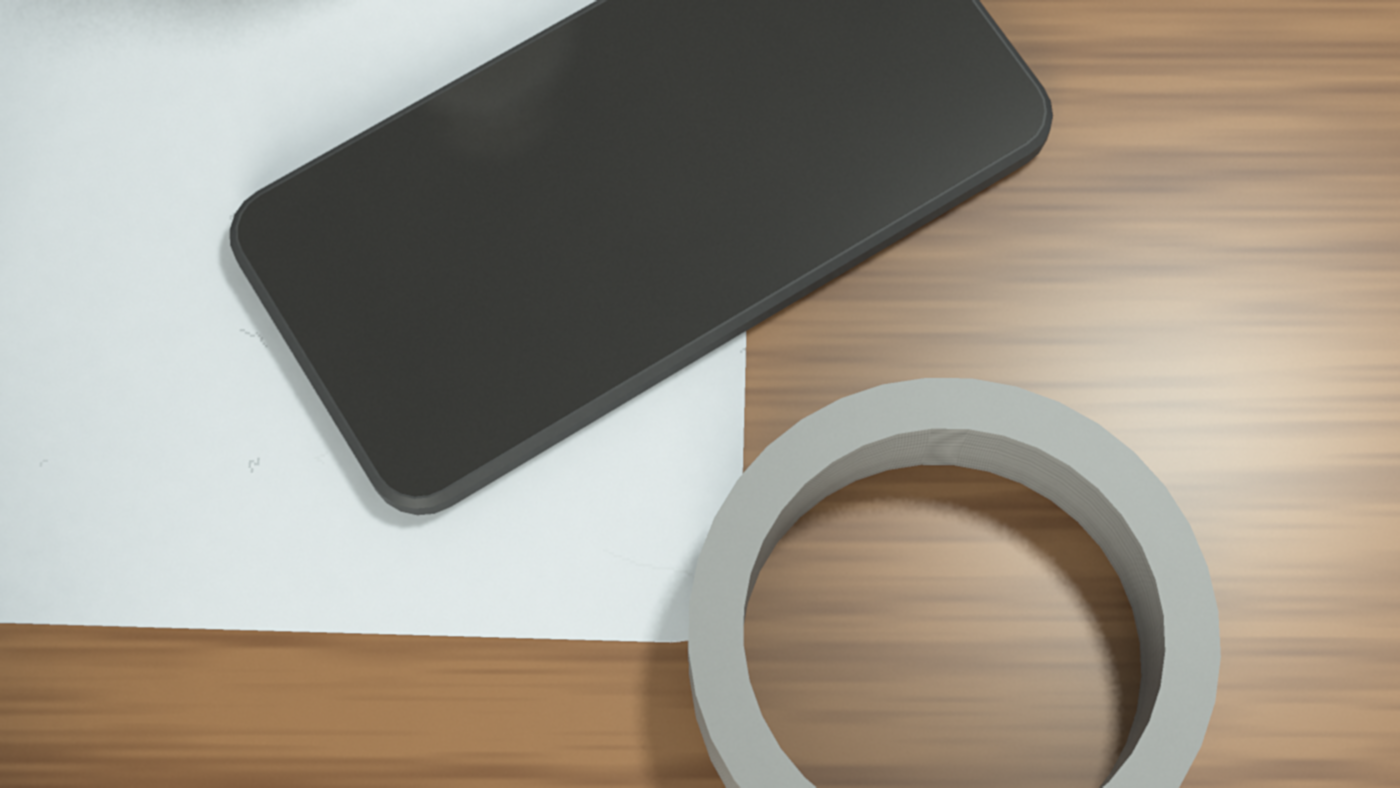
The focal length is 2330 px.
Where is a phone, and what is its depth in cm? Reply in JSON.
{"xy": [616, 213], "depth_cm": 46.0}
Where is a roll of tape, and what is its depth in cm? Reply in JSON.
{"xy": [1006, 449], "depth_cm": 43.6}
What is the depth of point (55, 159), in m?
0.473
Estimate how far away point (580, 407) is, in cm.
44.8
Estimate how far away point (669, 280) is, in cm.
45.6
